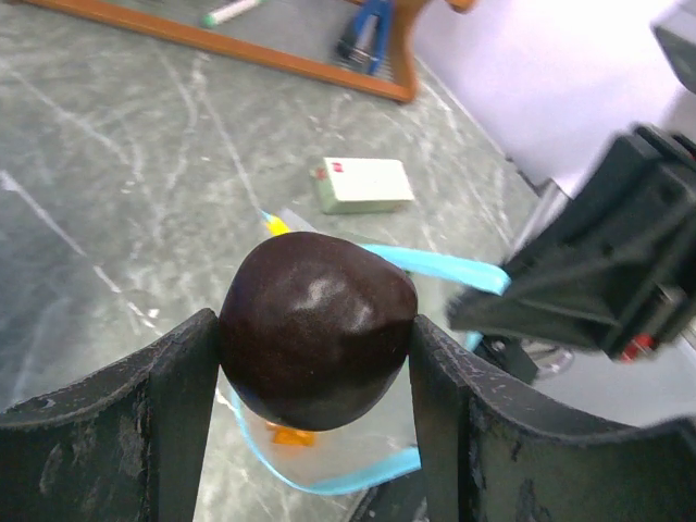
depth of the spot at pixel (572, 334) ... 9.6 in
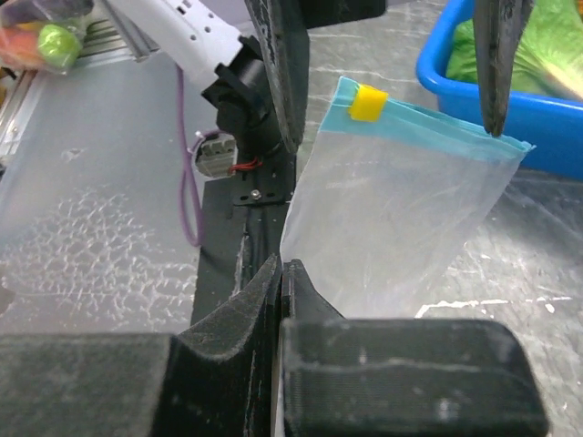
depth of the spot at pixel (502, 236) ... 16.4 in
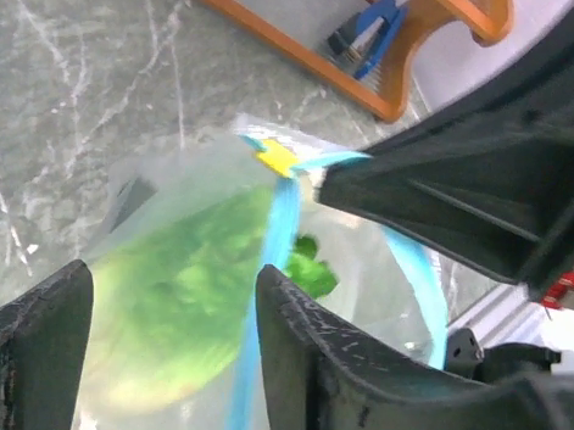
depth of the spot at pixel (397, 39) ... 28.1 in
